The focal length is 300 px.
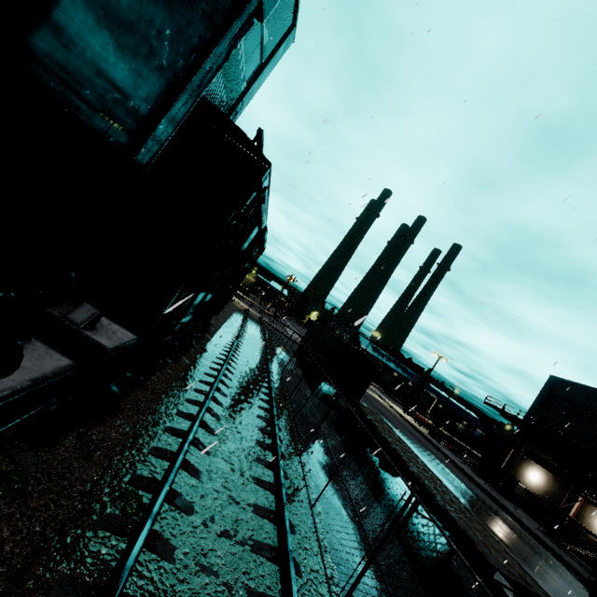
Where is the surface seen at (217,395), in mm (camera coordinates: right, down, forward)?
(-2302, 2754, 8516)

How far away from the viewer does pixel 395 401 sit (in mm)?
63312

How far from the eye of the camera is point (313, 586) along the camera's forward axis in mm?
4457

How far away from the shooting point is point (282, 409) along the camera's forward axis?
10.9 m

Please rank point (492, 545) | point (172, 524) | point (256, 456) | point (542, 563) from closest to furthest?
point (172, 524), point (256, 456), point (492, 545), point (542, 563)

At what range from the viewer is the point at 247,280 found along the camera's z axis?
6644cm

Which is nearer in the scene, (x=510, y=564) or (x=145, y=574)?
(x=145, y=574)

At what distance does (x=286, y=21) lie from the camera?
46.8ft

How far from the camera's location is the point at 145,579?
10.3ft

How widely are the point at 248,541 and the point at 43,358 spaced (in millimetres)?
3852

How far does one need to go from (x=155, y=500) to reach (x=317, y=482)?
4.98 meters

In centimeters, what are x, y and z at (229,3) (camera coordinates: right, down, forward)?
(-39, -168, 170)

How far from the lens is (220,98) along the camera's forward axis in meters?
13.2

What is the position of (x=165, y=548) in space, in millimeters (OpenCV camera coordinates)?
(-1576, 2958, 3539)

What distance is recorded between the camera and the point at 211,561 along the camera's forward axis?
3791 mm

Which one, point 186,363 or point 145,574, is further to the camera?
point 186,363

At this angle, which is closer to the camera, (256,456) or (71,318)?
(71,318)

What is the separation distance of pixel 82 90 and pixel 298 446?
31.1 ft

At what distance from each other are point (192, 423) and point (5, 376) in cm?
502

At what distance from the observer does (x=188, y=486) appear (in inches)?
185

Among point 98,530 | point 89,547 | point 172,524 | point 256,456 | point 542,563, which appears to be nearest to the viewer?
point 89,547

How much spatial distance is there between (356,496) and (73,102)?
10913 mm

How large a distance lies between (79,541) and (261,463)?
3.95 metres
